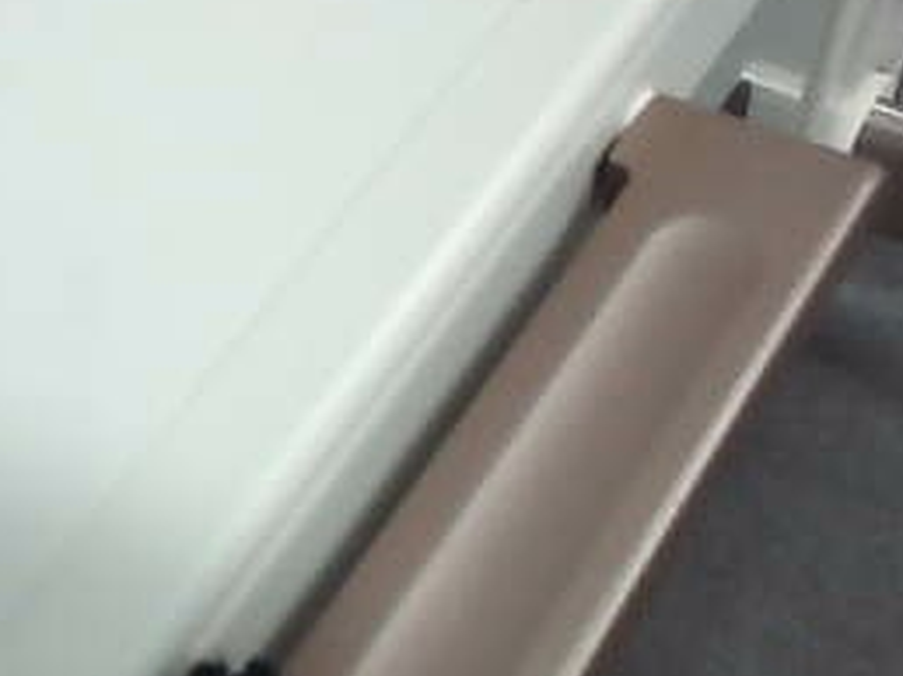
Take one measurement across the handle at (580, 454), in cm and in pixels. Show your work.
Real size: about 2.1 cm
Opposite edges: (477, 391), (677, 515)
Size in the image = sqrt((677 - 477)^2 + (515 - 391)^2) = 235 px
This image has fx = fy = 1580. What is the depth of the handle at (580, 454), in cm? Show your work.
Depth = focal length * real size / size in the image = 1580 * 2.1 / 235 = 14.1 cm
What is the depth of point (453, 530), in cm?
14.3
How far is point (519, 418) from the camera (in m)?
0.15
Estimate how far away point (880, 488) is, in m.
0.36
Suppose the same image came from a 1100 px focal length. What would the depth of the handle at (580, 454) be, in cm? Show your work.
Depth = focal length * real size / size in the image = 1100 * 2.1 / 235 = 9.8 cm
